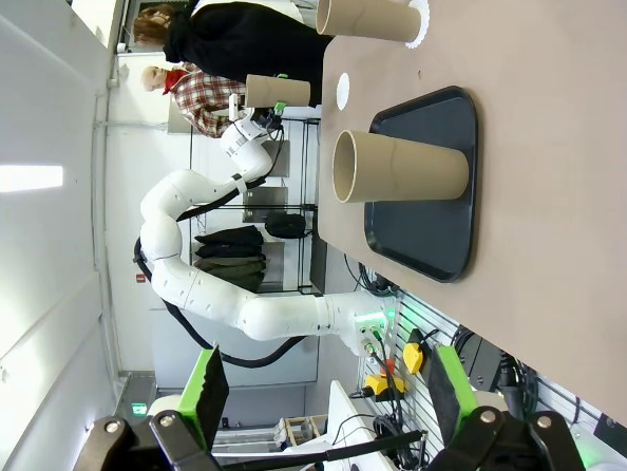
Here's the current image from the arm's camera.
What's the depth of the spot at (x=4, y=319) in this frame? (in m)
About 1.894 m.
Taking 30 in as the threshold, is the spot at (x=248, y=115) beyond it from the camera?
yes
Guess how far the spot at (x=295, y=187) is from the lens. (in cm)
Roughly 424.3 cm.
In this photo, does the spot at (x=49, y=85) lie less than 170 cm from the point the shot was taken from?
no
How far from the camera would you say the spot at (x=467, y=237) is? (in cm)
I'd estimate 44.6 cm.
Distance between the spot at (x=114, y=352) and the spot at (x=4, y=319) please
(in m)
Around 2.412 m.
